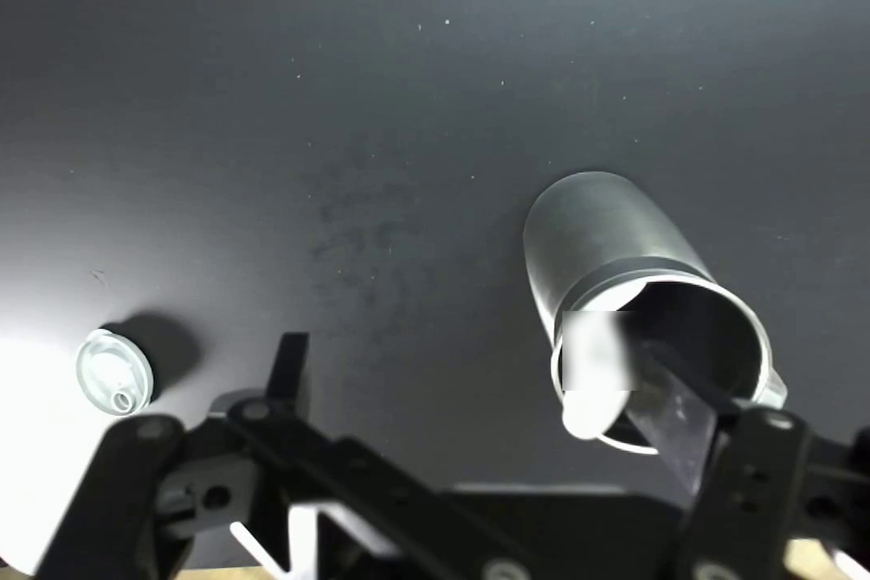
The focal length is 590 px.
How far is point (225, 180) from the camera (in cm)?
51.8
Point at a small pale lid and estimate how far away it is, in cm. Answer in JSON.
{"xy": [112, 367], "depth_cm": 60.0}
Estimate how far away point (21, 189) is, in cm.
56.9
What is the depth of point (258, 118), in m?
0.493
